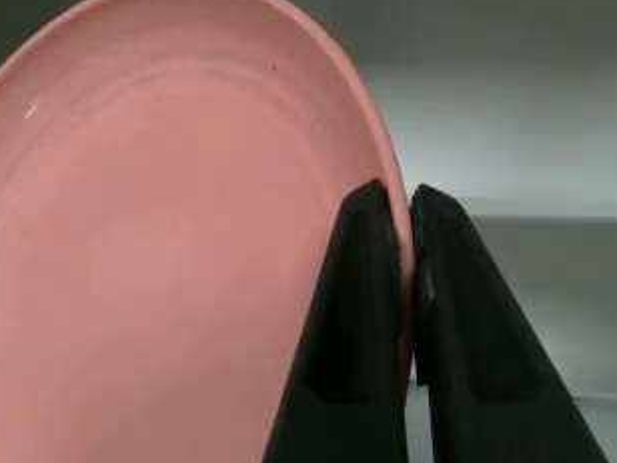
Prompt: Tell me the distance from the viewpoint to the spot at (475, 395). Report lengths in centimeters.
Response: The depth is 7.8 centimeters.

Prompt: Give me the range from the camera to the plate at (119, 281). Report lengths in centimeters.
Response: Close to 16.8 centimeters.

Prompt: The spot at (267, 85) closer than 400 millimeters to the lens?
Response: yes

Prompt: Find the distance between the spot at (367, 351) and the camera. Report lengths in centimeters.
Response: Estimated at 8.3 centimeters.

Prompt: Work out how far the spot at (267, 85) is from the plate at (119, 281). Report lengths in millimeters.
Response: ~63 millimeters

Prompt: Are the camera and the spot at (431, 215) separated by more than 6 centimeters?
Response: yes

